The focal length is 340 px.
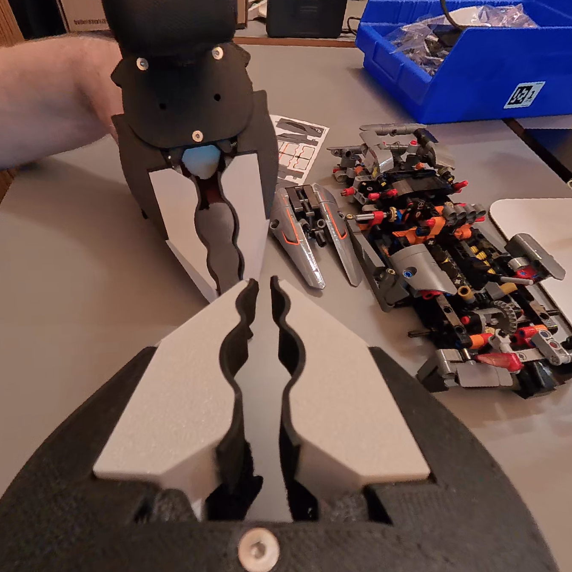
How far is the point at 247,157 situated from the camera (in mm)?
217

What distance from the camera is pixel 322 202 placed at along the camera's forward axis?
0.32 m

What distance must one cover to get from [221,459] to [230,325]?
41 millimetres

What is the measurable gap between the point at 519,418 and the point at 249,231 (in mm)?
211

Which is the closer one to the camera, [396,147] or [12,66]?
[12,66]

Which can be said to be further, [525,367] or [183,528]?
[525,367]

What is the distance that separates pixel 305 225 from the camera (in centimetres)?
30.0

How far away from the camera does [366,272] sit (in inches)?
11.41

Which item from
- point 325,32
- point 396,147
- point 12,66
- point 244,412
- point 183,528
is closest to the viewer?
point 183,528

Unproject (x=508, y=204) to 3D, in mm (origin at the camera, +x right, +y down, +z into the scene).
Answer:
(224, -80, 373)

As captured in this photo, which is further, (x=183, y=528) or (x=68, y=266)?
(x=68, y=266)

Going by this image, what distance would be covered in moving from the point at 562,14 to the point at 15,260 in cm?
77.2

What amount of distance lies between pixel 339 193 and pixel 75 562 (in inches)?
13.98

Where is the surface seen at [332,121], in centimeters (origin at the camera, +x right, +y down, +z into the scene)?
(5.6, -20.5, 45.8)

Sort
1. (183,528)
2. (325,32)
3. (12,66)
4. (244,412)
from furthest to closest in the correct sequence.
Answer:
1. (325,32)
2. (12,66)
3. (244,412)
4. (183,528)

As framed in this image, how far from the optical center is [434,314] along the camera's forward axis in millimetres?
251

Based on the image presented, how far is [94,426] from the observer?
0.07 metres

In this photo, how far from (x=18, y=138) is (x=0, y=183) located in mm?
452

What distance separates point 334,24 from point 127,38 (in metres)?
0.63

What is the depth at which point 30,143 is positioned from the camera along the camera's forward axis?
0.27 meters

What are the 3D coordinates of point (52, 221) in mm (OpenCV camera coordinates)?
(-205, -55, 292)

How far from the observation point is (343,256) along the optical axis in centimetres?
29.4

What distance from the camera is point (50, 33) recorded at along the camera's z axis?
78.7cm
